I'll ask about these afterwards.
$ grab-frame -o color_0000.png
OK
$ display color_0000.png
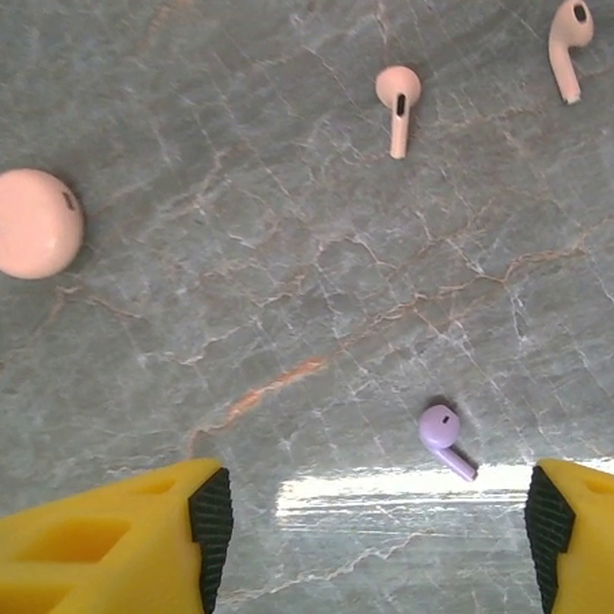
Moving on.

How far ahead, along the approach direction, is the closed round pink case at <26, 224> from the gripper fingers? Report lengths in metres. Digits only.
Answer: 0.150
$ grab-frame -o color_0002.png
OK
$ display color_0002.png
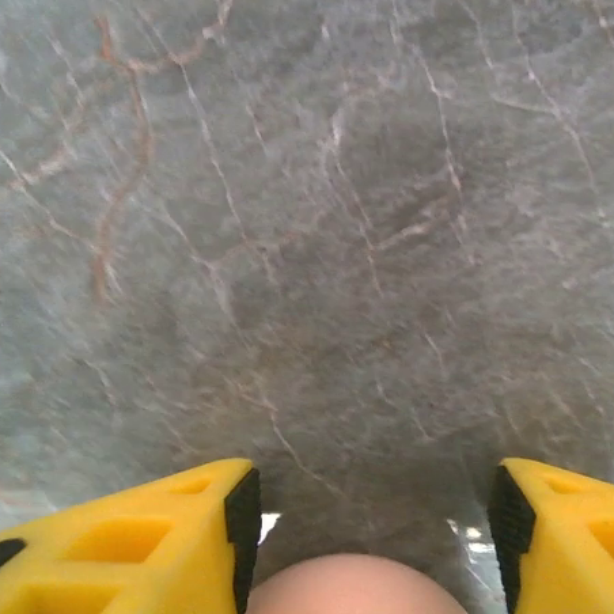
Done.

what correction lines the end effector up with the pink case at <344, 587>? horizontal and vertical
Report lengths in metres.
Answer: left 0.005 / down 0.008
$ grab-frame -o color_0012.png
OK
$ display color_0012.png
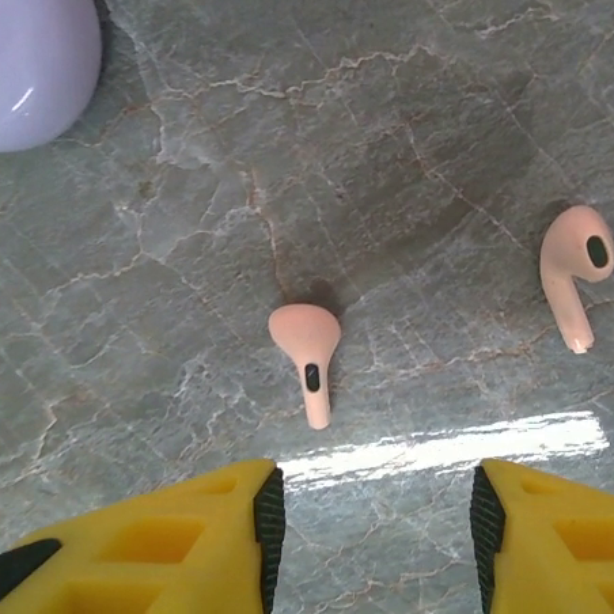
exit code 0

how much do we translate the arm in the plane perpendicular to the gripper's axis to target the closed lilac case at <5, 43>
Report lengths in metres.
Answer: left 0.071 / up 0.070
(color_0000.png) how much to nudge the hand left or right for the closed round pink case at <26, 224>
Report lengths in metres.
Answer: left 0.153
